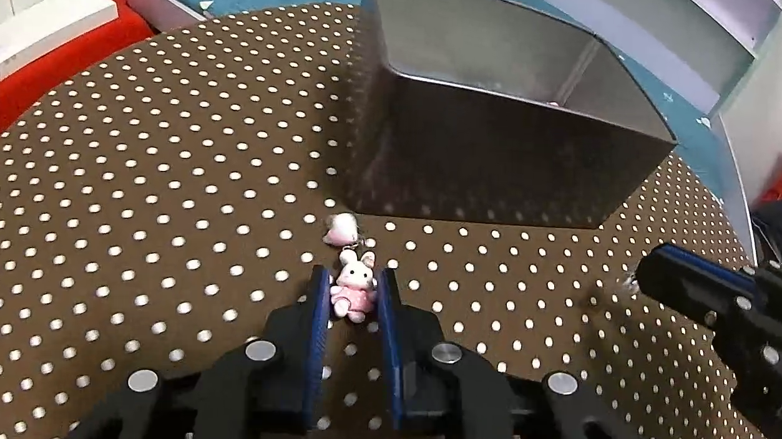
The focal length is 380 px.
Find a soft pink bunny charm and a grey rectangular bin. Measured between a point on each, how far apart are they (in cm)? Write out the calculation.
Soft pink bunny charm: pixel (353, 292), depth ≈ 13.0 cm
Grey rectangular bin: pixel (488, 108), depth ≈ 11.3 cm
Difference in the image plane ≈ 7.4 cm
Depth difference = 13.0 - 11.3 = 1.7 cm
Straight-line distance = √(difference in the image plane² + depth difference²) = √(7.4² + 1.7²) = 7.6 cm
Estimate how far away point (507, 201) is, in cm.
15.3
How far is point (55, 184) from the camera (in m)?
0.135
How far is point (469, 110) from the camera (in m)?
0.114
